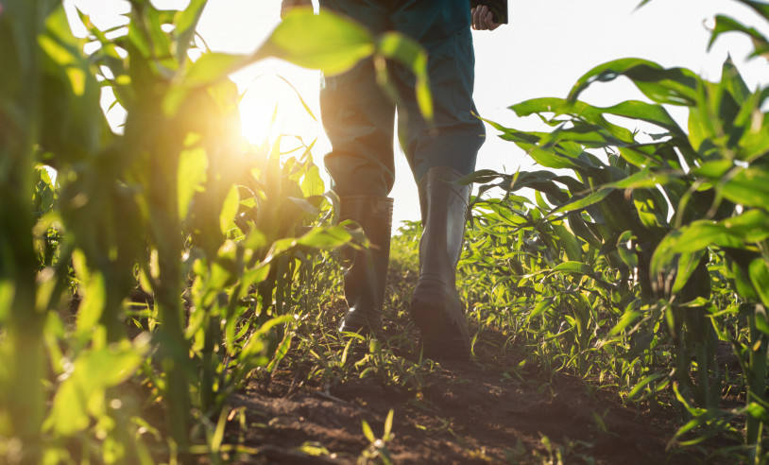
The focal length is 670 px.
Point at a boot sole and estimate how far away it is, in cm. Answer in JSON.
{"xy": [441, 328], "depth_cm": 127.7}
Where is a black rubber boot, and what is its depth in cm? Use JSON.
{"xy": [441, 266], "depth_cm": 134.4}
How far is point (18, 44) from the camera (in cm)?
57.8
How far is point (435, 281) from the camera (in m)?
1.319
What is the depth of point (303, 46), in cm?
60.6
